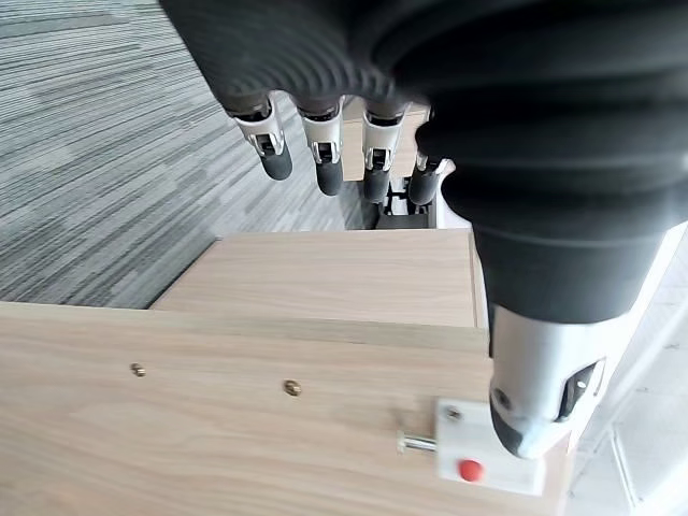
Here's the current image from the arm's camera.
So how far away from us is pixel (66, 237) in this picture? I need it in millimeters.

683 mm

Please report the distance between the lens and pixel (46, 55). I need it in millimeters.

649 mm

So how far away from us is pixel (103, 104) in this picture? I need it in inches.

29.9 in

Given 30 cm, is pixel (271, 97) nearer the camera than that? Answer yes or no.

Yes

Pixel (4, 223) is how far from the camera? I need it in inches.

23.1 in

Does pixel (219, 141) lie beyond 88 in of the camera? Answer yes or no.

No

